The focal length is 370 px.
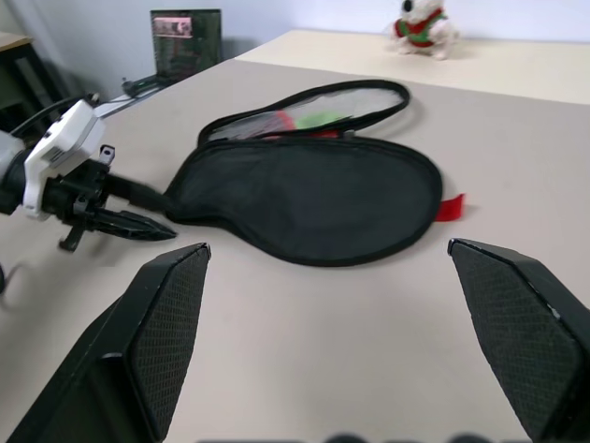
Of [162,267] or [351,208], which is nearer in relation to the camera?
[162,267]

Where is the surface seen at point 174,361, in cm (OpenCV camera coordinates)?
(-2.5, 2.9, 7.6)

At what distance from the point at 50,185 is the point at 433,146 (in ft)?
1.20

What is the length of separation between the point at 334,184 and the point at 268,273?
114 mm

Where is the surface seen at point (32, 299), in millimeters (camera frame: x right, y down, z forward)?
(-224, 66, 308)

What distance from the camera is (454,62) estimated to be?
1.852 feet

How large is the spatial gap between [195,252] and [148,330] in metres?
0.03

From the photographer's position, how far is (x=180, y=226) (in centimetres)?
35.6

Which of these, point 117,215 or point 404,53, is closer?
point 117,215

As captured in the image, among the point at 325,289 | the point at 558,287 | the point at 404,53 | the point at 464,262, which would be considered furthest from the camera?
the point at 404,53

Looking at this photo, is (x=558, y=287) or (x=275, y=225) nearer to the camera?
(x=558, y=287)

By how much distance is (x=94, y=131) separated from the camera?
313 millimetres

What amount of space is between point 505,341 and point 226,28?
1.06 m

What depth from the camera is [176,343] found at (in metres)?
0.08

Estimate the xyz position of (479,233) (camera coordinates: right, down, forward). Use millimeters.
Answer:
(142, 9, 284)

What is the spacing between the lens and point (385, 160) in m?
0.37

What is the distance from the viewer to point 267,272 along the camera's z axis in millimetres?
291

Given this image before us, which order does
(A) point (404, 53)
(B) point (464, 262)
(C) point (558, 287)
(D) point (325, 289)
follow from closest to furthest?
(C) point (558, 287), (B) point (464, 262), (D) point (325, 289), (A) point (404, 53)

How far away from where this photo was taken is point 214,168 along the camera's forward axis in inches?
16.23

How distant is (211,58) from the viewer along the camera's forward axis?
98.5 centimetres

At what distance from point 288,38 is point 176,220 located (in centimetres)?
60.3

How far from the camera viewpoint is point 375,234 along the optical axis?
0.29m
